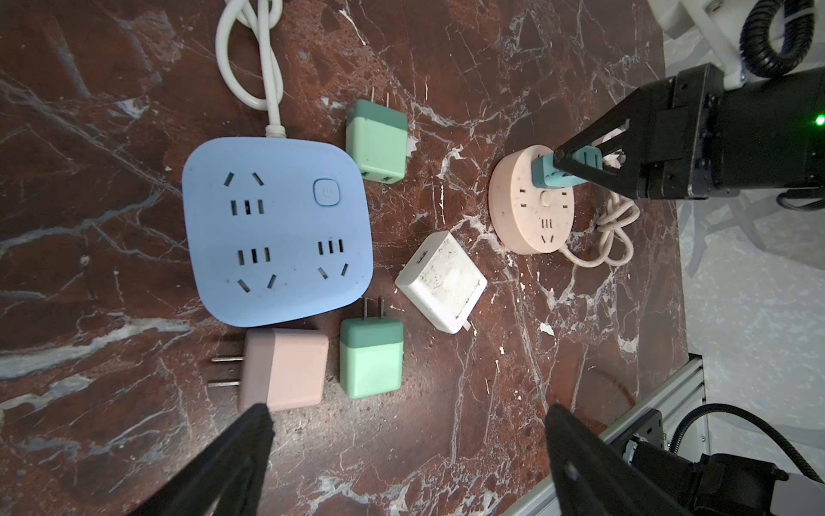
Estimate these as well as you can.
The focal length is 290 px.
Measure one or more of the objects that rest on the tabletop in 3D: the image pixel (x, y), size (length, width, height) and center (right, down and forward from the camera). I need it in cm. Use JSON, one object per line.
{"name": "white charger", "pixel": [441, 280], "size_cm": [6.1, 5.5, 3.2], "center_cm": [1.9, 1.9, 23.7]}

